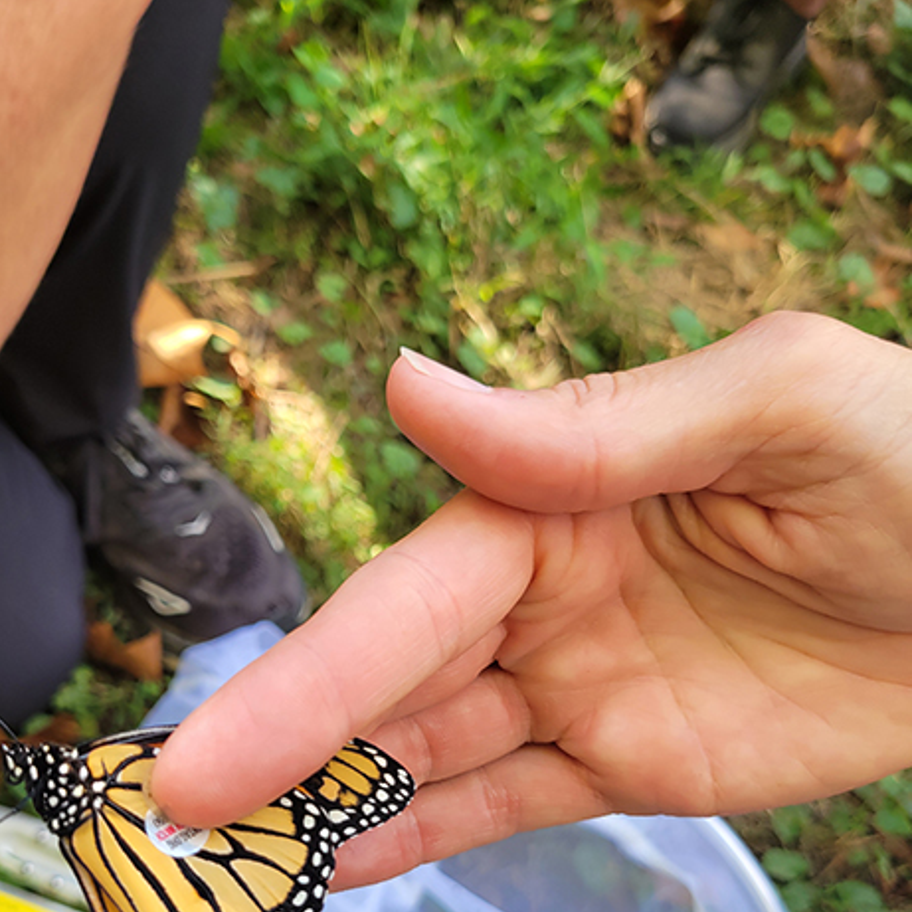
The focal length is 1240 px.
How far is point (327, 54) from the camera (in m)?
0.833
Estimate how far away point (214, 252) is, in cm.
80.4
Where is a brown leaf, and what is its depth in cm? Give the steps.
Position in the image: (173, 339)
Edge pixels: (147, 285), (192, 380)
Apparent span = √((192 − 147)² + (380 − 285)²) = 105 px
True span ≈ 6.4 cm
Depth = focal length × true span / apparent span = 1240 × 6.4 / 105 = 75.6 cm
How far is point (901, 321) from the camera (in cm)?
82.5
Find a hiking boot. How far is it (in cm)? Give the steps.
Position in the image: (188, 541)
Edge pixels: (103, 448), (283, 630)
Apparent span = √((283 − 103)² + (630 − 448)²) = 256 px
True span ≈ 14.6 cm
Depth = focal length × true span / apparent span = 1240 × 14.6 / 256 = 70.7 cm
